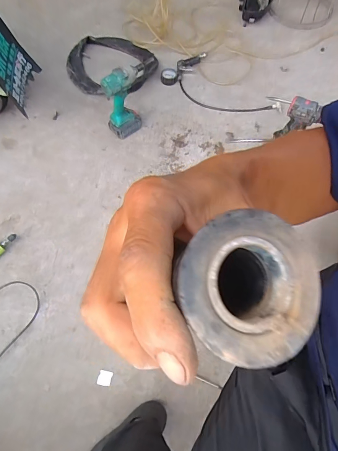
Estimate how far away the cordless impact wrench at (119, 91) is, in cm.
104.2
